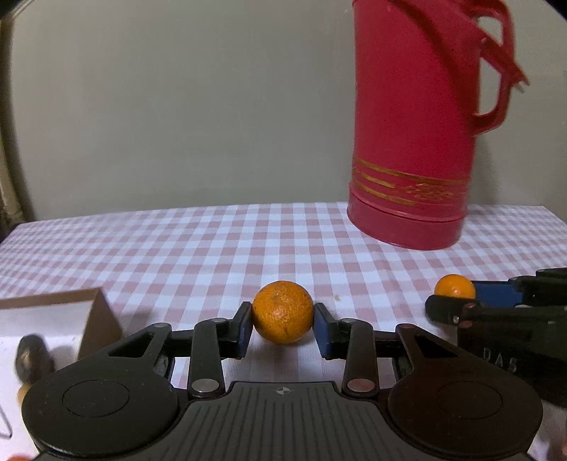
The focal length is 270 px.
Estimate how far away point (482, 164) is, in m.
0.343
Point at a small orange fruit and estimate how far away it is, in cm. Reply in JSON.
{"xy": [453, 285], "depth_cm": 15.4}
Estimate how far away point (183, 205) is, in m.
0.411
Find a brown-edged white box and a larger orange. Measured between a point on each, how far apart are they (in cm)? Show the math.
Brown-edged white box: at (77, 324), depth ≈ 14.7 cm
Larger orange: at (282, 307), depth ≈ 14.0 cm
Difference across the image ≈ 15.5 cm
Depth difference = 14.7 − 14.0 = 0.7 cm
Straight-line distance = √(difference across the image² + depth difference²) = √(15.5² + 0.7²) = 15.5 cm
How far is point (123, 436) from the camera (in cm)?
3.7
